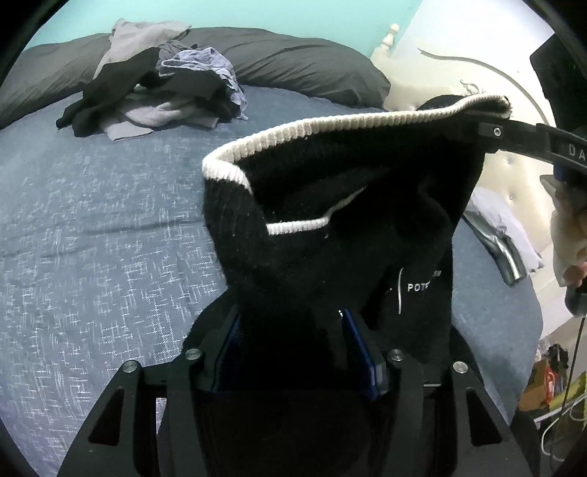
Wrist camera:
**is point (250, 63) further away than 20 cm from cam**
yes

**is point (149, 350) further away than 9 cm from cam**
yes

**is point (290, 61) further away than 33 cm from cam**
yes

